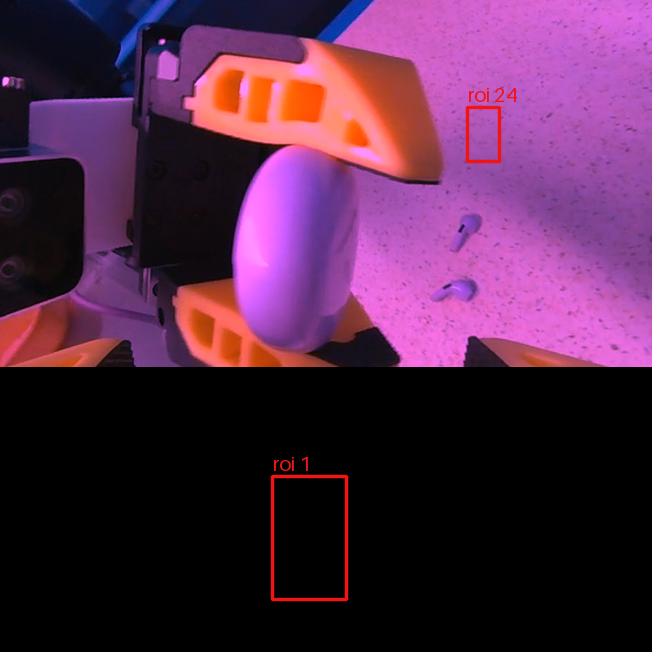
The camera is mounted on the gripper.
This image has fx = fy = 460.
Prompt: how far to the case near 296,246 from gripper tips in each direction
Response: To land the fingertips on the case near 296,246, translate the gripper 0.1cm to the left, 2.3cm up and 0.7cm forward.

